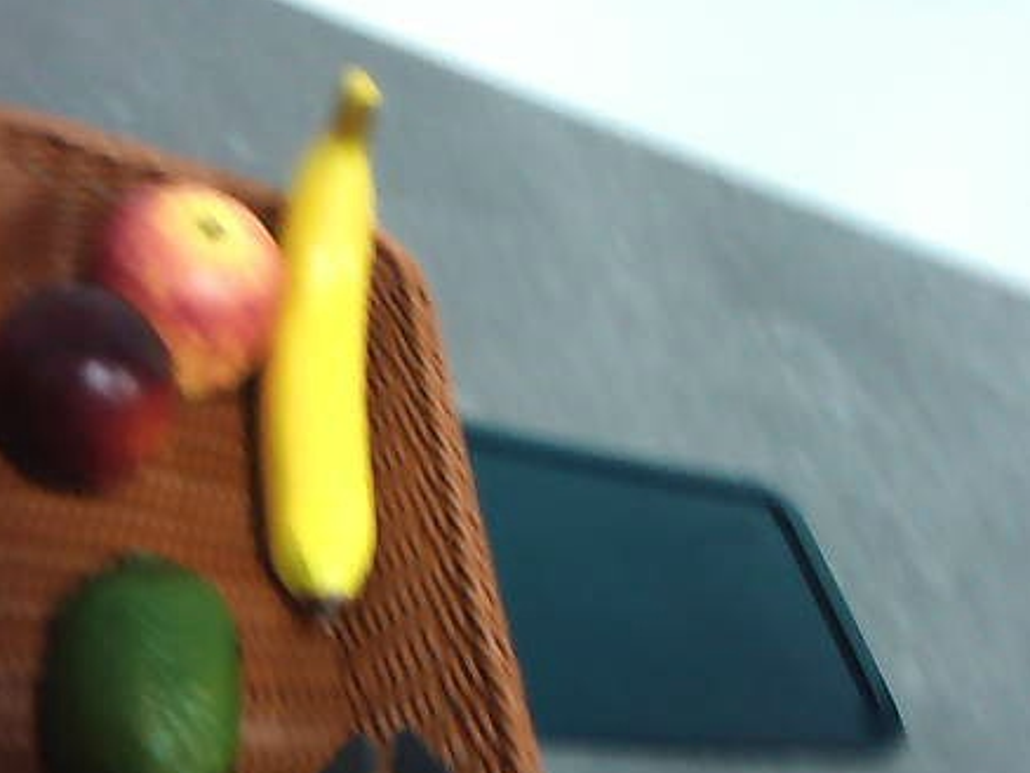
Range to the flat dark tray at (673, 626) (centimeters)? It's about 48.2 centimeters away.
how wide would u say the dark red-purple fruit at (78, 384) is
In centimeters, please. It measures about 5.9 centimeters.
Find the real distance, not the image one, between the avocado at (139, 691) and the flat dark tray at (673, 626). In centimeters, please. ~28.4 centimeters
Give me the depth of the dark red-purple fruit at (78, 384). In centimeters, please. It's roughly 32.6 centimeters from the lens.
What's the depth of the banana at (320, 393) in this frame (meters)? I'd estimate 0.388 meters.
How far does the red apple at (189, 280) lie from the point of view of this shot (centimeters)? Roughly 36.3 centimeters.
